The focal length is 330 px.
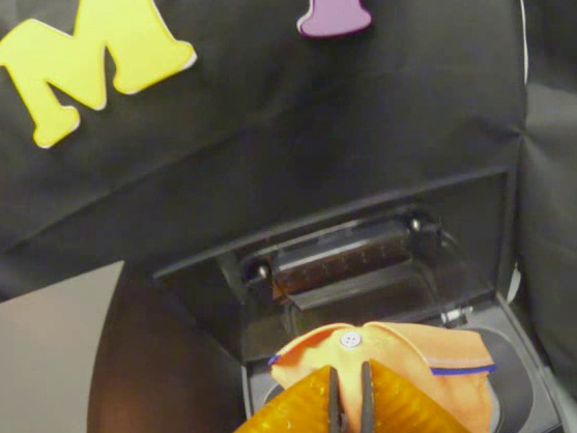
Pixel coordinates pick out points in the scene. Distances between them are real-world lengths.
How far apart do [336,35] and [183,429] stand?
0.657m

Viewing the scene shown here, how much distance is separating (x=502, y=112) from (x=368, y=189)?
352mm

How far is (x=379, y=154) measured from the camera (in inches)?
25.53

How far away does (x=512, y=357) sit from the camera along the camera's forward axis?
0.279 meters

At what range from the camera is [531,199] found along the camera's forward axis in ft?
1.931

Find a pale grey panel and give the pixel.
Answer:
(38, 370)

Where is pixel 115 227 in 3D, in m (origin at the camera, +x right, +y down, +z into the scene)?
(-0.365, 0.020, 0.628)

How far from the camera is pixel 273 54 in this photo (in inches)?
19.42

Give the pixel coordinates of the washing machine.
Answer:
[527,391]

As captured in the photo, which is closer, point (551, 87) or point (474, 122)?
point (551, 87)

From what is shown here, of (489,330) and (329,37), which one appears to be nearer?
(489,330)

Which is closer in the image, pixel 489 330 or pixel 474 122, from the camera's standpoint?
pixel 489 330

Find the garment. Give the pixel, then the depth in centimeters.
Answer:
(408, 364), 12.8 centimeters

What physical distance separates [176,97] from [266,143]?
196mm

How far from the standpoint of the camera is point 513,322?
0.314 metres

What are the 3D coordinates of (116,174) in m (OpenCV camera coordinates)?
(-0.324, -0.091, 0.557)

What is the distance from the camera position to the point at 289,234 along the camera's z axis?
0.307 metres

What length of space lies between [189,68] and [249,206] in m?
0.340

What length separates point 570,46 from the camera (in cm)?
34.3

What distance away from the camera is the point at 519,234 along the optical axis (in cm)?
66.6
